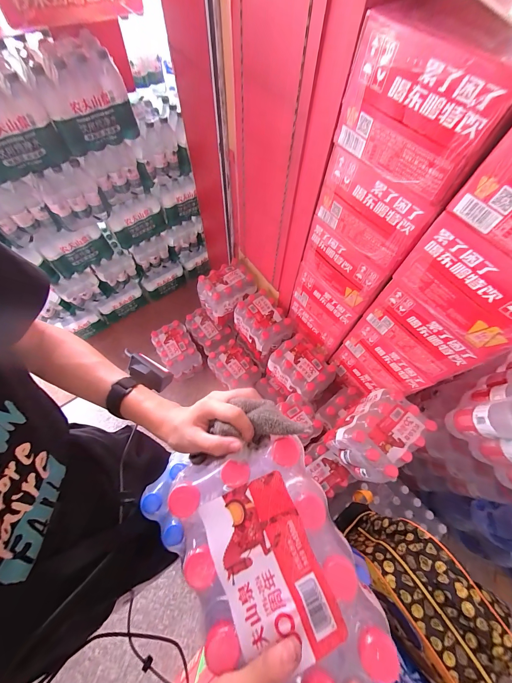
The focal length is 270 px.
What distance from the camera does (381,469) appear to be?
75.9 cm

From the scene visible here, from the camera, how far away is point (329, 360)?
1.119 metres

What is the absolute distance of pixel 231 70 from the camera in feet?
2.277

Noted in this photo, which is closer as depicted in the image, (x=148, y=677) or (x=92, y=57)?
(x=92, y=57)

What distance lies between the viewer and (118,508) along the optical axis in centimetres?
44.9

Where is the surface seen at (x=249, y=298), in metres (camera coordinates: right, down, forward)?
(-0.028, -0.192, 1.218)

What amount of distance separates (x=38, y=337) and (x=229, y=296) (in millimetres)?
975

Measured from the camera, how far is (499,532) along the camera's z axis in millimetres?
875

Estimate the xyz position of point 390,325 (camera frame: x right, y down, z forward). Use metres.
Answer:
(0.370, -0.043, 0.751)

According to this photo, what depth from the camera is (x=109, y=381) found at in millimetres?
388

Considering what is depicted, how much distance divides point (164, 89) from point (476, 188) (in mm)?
1188

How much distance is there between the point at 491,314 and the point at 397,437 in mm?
415

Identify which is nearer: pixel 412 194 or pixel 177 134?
pixel 412 194

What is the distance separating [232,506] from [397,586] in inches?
20.20

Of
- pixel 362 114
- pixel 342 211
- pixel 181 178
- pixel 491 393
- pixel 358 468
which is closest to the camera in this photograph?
pixel 362 114

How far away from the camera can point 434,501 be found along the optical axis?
3.826 ft

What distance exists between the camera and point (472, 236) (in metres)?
0.475

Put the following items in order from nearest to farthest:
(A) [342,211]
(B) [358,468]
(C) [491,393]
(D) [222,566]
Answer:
1. (D) [222,566]
2. (A) [342,211]
3. (C) [491,393]
4. (B) [358,468]

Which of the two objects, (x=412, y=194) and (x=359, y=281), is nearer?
(x=412, y=194)

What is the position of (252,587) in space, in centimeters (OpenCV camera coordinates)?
(-0.3, 23.0, 25.5)

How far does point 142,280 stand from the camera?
1549 millimetres

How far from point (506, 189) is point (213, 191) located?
1.218 metres

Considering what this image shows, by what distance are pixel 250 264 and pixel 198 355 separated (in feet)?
1.701
